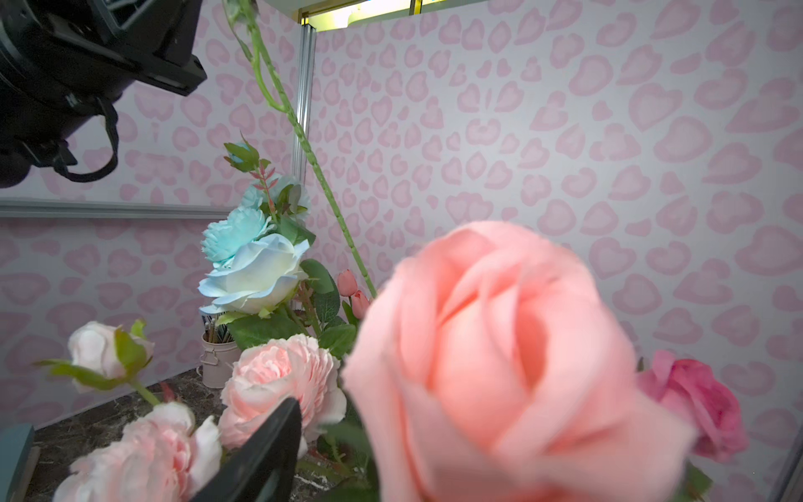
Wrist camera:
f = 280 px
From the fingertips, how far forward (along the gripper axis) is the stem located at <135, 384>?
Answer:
About 0.035m, forward only.
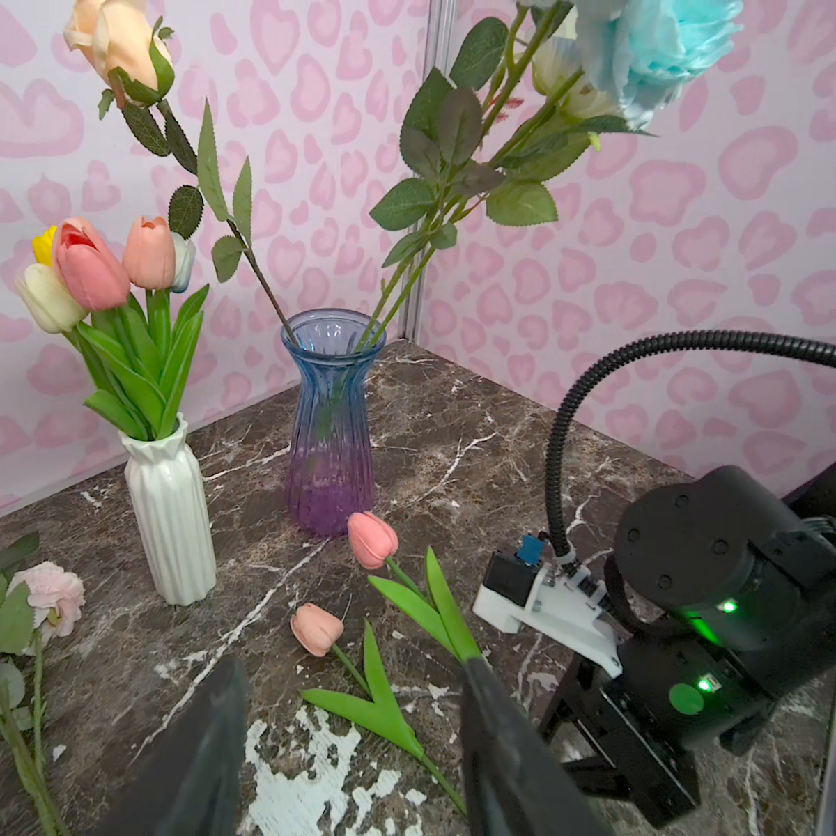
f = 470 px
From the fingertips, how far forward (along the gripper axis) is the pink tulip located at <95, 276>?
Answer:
About 0.204m, forward only.
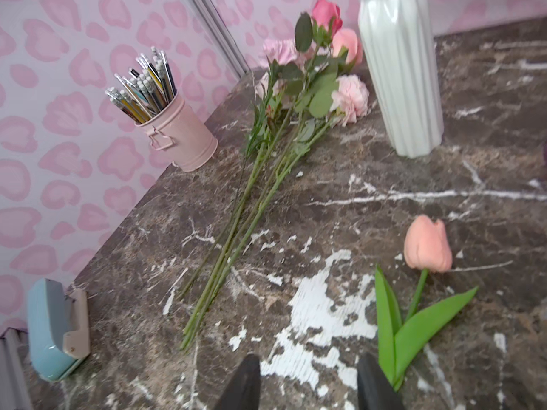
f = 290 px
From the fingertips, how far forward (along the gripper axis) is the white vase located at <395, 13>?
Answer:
About 0.204m, forward only.
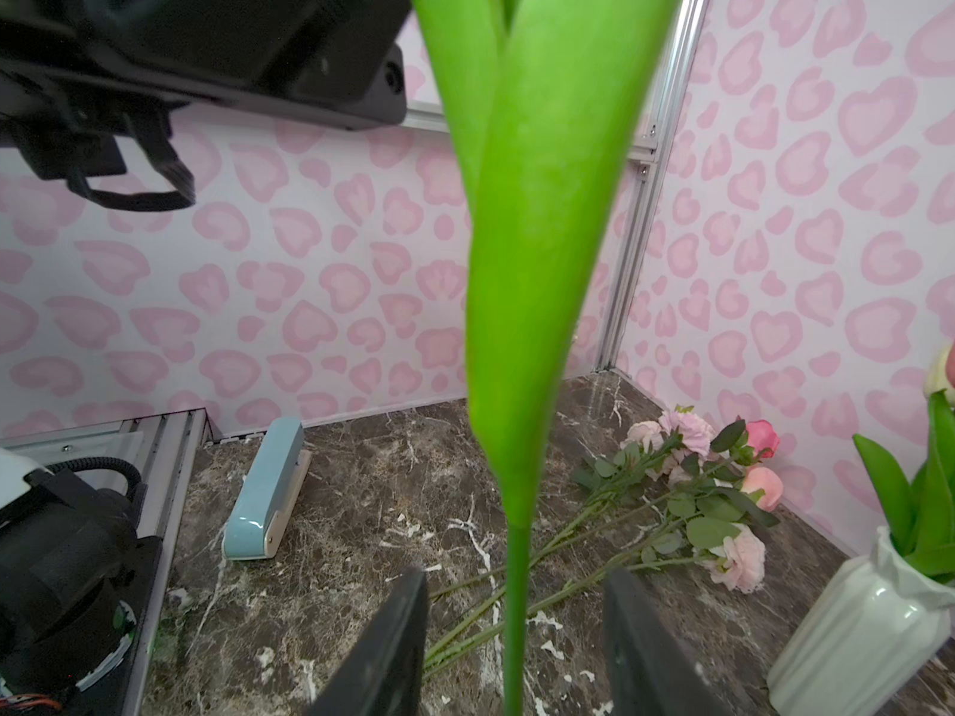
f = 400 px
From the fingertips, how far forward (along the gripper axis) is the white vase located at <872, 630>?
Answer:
About 0.103m, forward only.
